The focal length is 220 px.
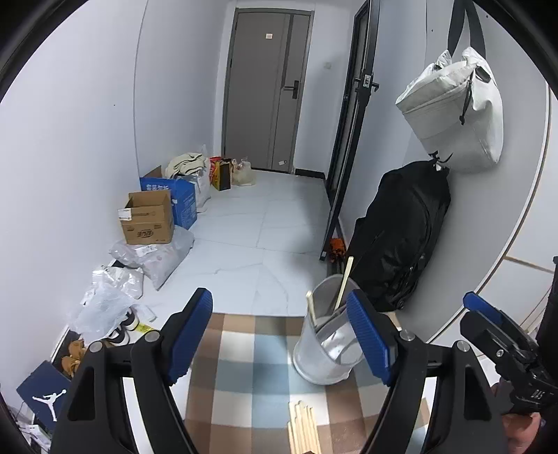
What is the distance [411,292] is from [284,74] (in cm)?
229.5

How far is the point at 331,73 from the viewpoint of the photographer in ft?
5.645

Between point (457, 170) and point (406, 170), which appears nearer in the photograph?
point (457, 170)

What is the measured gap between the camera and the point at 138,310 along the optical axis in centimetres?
72.4

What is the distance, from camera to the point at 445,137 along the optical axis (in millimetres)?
275

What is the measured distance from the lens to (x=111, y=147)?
0.736 m

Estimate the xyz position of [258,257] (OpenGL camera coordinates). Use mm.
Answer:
(-112, -108, -1217)

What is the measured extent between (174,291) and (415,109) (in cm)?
110.5

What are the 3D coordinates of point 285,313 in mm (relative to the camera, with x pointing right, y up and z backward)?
(32, -336, -928)

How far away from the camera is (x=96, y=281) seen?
2.219 ft

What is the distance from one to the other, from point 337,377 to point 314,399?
0.056 metres

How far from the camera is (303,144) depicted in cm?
224.6

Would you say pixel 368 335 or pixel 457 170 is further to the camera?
pixel 457 170

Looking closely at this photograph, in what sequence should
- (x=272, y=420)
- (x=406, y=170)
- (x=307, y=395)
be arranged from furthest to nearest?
(x=406, y=170) > (x=307, y=395) > (x=272, y=420)

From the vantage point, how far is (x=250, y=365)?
336mm

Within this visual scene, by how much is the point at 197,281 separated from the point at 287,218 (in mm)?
843

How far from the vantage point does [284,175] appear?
236.7 cm
